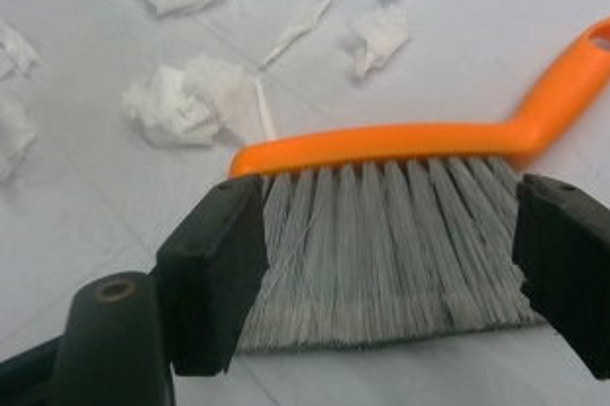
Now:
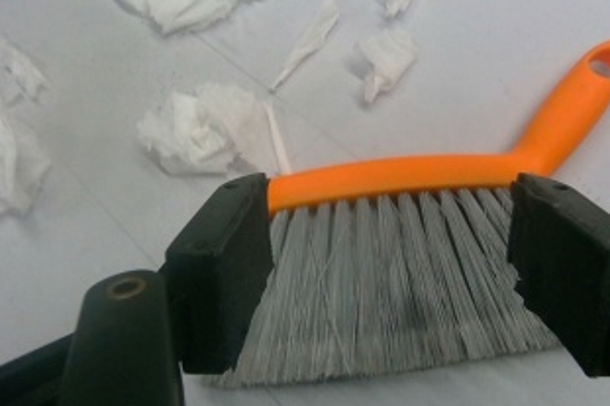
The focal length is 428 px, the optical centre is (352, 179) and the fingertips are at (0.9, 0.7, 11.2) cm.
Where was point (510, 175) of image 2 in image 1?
[504, 144]
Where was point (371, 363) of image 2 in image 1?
[349, 330]
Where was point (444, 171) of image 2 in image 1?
[434, 140]
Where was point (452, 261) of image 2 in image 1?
[440, 229]
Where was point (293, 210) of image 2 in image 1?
[274, 176]
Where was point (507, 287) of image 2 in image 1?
[498, 255]
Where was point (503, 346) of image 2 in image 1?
[492, 316]
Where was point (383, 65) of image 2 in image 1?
[376, 43]
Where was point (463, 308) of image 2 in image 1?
[451, 277]
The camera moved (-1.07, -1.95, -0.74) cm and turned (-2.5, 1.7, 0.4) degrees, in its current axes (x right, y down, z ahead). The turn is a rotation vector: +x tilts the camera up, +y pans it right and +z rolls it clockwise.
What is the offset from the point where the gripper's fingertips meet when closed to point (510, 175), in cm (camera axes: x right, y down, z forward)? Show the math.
In image 1: (504, 144)
Lens distortion: small
With the camera's turn undone = (504, 144) rotated by (2.5, -1.7, -0.4) degrees = (490, 125)
Disparity in y = 125 - 175 = -50 px
Pixels from centre = 125 - 179 = -54 px
Depth = (focal length * move down - pixels from centre * move ahead) / disparity = (428 * (-1.95) - (-54) * (-0.74)) / (-50) = (-834.6 - 39.96) / (-50) = -874.56 / (-50) = 17.5 cm
Right of the camera = (x - centre x) * depth / focal length = (510 - 352) * 17.5 / 428 = 6.5 cm
Down from the camera = (y - centre y) * depth / focal length = (175 - 179) * 17.5 / 428 = -0.2 cm
Offset = (right, down, depth) - fingertips = (6.5, -0.2, 17.5) - (0.9, 0.7, 11.2) = (5.6, -0.9, 6.3) cm
Is that point where the fingertips would close? no
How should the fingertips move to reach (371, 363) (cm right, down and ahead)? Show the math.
In image 1: (349, 330)
Lens distortion: small
With the camera's turn undone = (349, 330) rotated by (2.5, -1.7, -0.4) degrees = (337, 309)
Disparity in y = 309 - 363 = -54 px
Pixels from centre = 309 - 179 = 130 px
Depth = (focal length * move down - pixels from centre * move ahead) / disparity = (428 * (-1.95) - 130 * (-0.74)) / (-54) = (-834.6 - (-96.2)) / (-54) = -738.4 / (-54) = 13.7 cm
Right of the camera = (x - centre x) * depth / focal length = (371 - 352) * 13.7 / 428 = 0.6 cm
Down from the camera = (y - centre y) * depth / focal length = (363 - 179) * 13.7 / 428 = 5.9 cm
Offset = (right, down, depth) - fingertips = (0.6, 5.9, 13.7) - (0.9, 0.7, 11.2) = (-0.3, 5.2, 2.5) cm
Is that point where the fingertips would close? no
